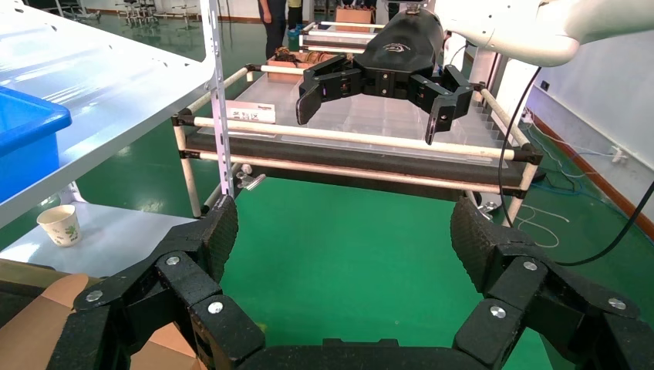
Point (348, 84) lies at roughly 35 cm from the camera.
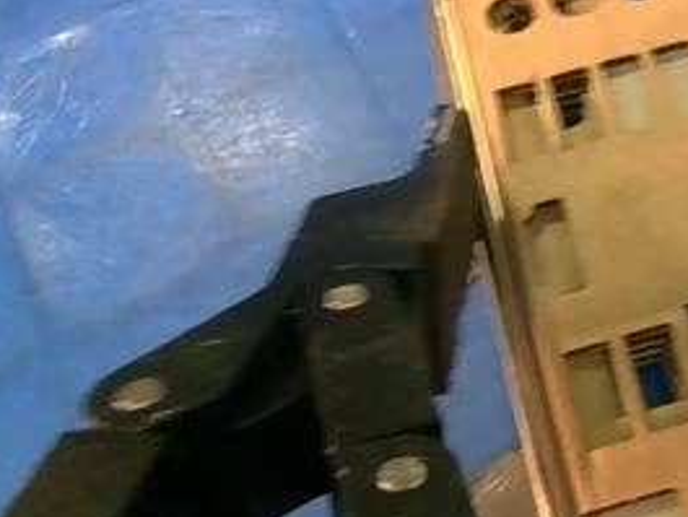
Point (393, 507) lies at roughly 9 cm from the camera.
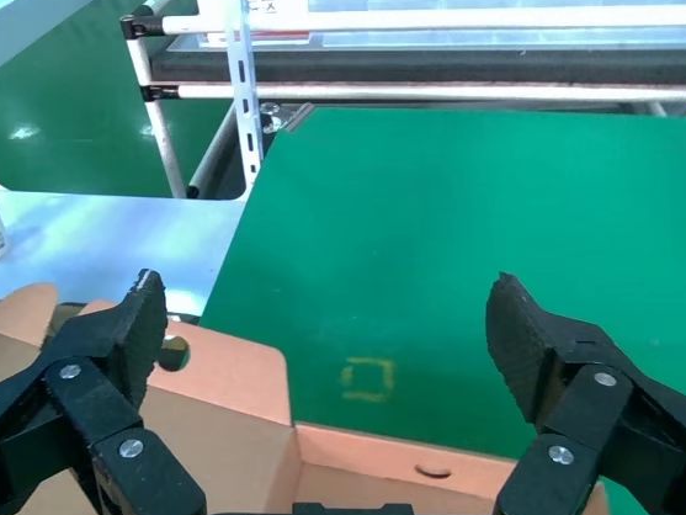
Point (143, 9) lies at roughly 120 cm from the camera.
